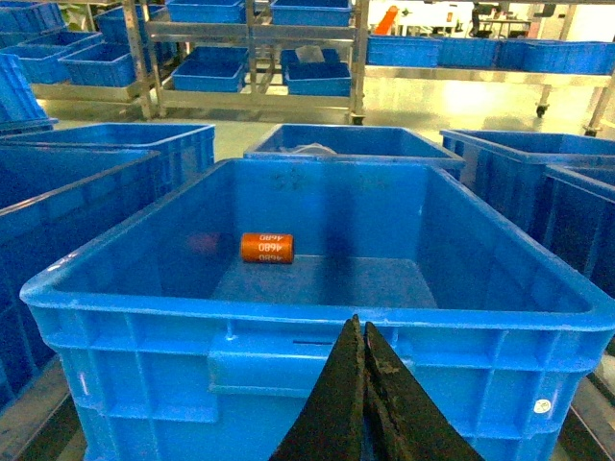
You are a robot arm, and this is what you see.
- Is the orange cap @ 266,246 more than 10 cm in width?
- nope
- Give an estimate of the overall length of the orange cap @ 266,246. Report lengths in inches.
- 3.2 in
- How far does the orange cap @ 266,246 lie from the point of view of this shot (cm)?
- 58.8 cm
